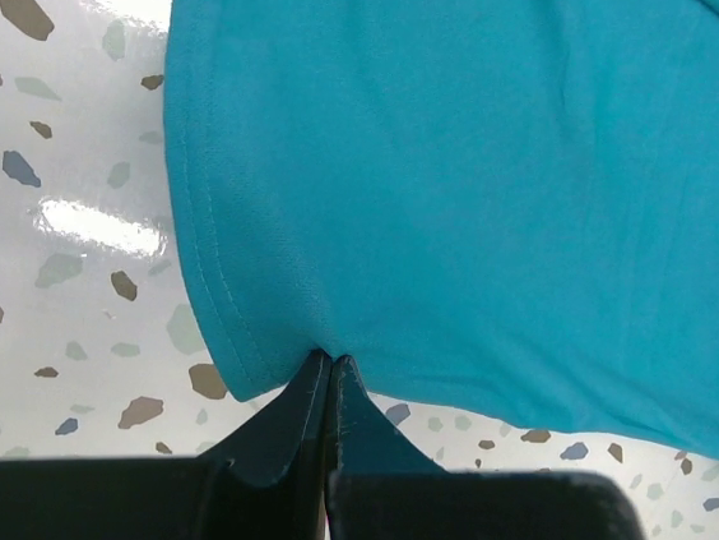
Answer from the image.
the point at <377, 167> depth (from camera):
8.4 inches
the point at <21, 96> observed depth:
7.2 inches
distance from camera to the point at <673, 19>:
9.1 inches
